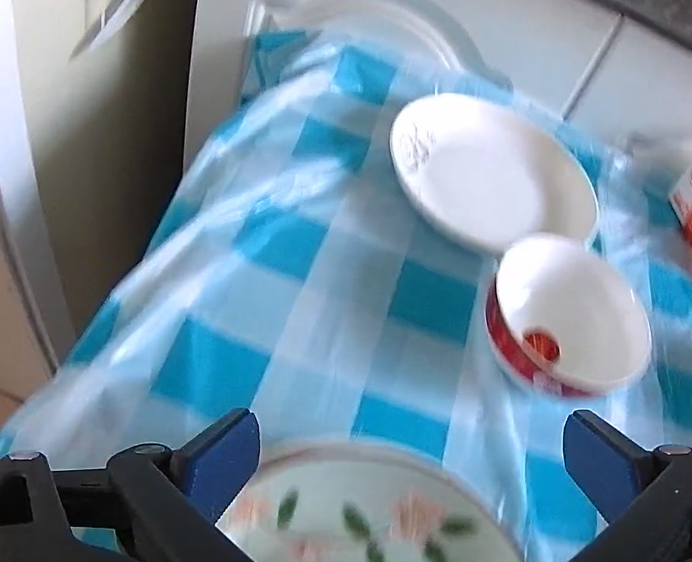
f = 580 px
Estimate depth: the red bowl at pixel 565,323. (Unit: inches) Approximately 14.6 in.
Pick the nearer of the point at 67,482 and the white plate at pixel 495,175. The point at 67,482.
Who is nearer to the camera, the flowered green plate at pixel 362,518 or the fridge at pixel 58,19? The flowered green plate.
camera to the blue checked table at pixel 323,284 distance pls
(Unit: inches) Approximately 14.5 in.
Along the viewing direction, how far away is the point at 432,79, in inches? Approximately 20.1 in.
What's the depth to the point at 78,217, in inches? Approximately 25.3 in.
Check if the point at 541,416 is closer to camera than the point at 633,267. Yes.
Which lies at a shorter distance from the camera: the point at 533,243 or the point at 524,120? The point at 533,243.
